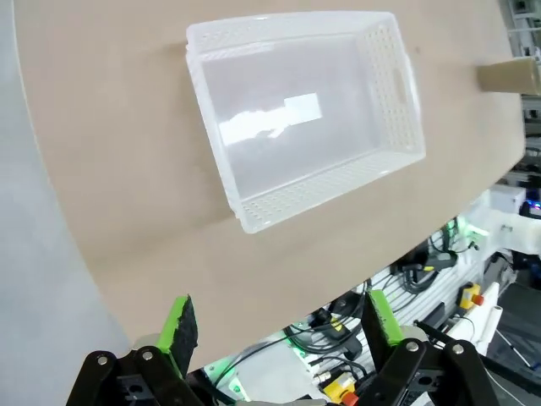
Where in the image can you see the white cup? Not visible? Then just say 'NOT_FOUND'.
NOT_FOUND
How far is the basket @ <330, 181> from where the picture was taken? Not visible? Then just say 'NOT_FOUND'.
Roughly 42.7 centimetres.
